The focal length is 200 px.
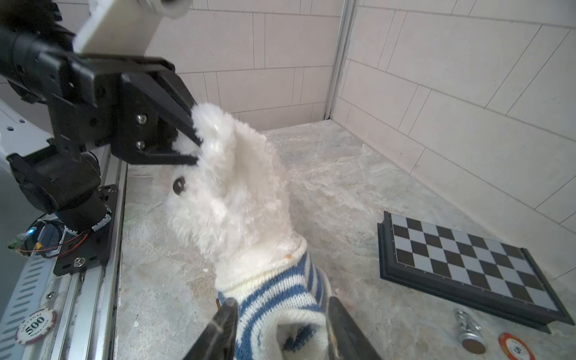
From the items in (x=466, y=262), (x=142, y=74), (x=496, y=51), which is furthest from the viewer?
(x=496, y=51)

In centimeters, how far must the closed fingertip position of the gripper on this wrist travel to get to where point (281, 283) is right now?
5.4

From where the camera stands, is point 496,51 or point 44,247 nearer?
point 44,247

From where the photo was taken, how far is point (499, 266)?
13.60 inches

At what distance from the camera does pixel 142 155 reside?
164mm

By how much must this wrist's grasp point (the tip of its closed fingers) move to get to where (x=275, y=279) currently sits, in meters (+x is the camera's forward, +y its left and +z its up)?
(0.055, 0.000, -0.009)

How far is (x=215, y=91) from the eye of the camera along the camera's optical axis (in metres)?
0.65

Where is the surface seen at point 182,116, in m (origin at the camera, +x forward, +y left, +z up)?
(0.152, 0.072, 0.054)

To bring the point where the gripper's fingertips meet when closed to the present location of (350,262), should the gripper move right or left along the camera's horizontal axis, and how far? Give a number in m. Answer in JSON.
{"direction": "right", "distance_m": 0.137}

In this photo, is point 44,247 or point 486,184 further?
point 486,184

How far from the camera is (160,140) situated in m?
0.17

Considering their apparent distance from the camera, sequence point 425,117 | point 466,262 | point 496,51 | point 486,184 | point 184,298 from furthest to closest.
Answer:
point 425,117, point 486,184, point 496,51, point 466,262, point 184,298

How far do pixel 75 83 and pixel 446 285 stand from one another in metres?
0.47

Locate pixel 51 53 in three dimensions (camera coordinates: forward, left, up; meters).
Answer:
(0.118, 0.131, 0.077)

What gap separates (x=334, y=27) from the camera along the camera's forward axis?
681 millimetres

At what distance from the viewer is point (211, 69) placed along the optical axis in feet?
1.99

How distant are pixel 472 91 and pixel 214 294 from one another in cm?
65.1

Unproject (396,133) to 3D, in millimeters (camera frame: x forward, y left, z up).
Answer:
(622, -366, 174)

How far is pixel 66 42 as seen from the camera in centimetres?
14.3

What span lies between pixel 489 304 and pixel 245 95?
29.51 inches

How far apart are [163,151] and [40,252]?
0.38m

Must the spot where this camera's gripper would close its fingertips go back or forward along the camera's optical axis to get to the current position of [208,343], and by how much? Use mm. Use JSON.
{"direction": "back", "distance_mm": 28}

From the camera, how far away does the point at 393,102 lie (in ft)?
2.00

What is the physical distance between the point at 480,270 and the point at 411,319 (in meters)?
0.15

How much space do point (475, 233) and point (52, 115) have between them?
2.199ft

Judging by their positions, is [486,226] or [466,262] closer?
[466,262]

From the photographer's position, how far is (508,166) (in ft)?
1.38
